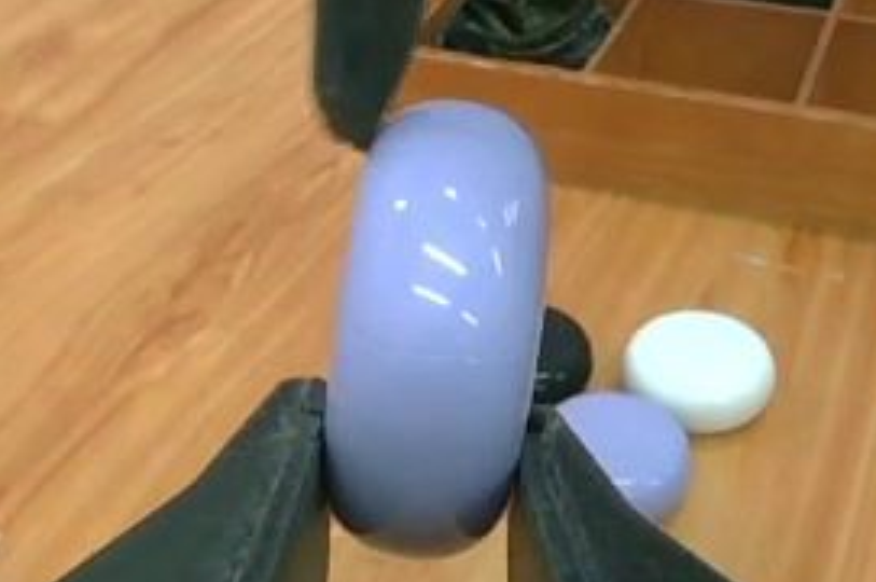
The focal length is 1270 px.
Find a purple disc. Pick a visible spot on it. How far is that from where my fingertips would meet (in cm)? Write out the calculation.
Where the fingertips would meet: pixel (417, 421), depth ~ 14.9 cm
Purple disc: pixel (444, 286), depth ~ 11.9 cm
Ahead = object depth - fingertip depth = 11.9 - 14.9 = -3.0 cm
Right of the fingertips ~ 0.3 cm
Down from the fingertips ~ -1.6 cm
Straight-line distance = sqrt(ahead**2 + right**2 + down**2) = sqrt((-3.0)**2 + 0.3**2 + (-1.6)**2) = 3.4 cm
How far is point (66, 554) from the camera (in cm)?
38.3
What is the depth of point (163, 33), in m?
0.671
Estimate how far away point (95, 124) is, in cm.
59.6
